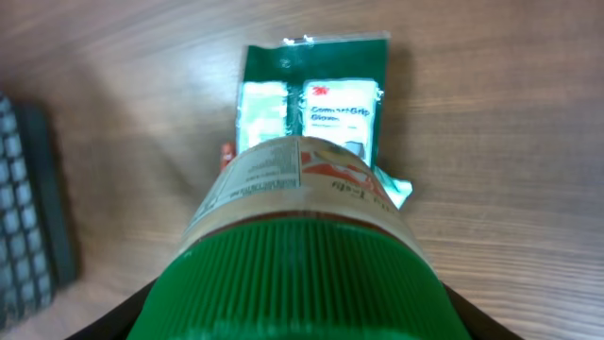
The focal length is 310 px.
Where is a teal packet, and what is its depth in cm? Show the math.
Position in the image: (311, 93)
Opposite edges: (237, 127), (379, 120)
Span in the image = √((379 - 237)² + (127 - 120)²) = 142 px
Actual span ≈ 13.4 cm
Depth = focal length × actual span / span in the image = 310 × 13.4 / 142 = 29.3 cm
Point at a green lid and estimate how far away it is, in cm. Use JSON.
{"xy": [296, 278], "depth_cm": 5.5}
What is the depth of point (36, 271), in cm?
46.1
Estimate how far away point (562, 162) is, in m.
0.246
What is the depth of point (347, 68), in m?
0.264
